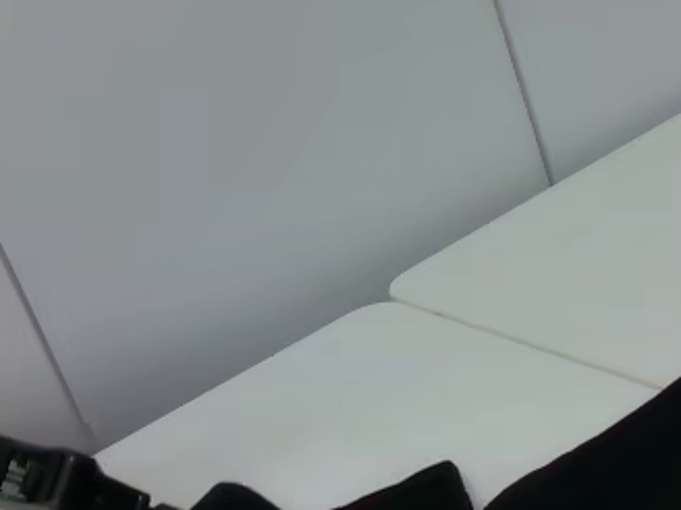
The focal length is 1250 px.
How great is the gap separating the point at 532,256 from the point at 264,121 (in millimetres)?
201

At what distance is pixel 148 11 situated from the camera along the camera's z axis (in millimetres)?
798

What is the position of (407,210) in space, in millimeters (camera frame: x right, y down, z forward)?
(49, -32, 911)

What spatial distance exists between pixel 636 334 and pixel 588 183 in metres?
0.250

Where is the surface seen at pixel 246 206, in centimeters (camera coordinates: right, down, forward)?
(-6.5, -3.3, 85.7)

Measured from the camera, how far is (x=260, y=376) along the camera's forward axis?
0.811 meters

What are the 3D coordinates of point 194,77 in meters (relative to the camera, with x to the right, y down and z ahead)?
(-0.096, -0.117, 0.821)

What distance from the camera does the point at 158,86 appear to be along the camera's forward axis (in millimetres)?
813

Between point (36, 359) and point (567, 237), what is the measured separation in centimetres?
35.7

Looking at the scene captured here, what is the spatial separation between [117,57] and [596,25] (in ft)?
1.216

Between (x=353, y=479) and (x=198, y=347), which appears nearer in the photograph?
(x=353, y=479)

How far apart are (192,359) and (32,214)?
15.1cm

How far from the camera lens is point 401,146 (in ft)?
2.942

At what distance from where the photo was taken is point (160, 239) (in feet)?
2.748

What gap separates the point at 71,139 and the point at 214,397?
0.187 meters

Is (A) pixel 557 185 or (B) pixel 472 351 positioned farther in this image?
(A) pixel 557 185

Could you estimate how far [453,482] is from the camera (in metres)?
0.605

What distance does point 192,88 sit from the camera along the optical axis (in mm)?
822

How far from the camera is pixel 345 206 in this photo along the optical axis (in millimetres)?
889

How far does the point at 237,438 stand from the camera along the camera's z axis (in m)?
0.740
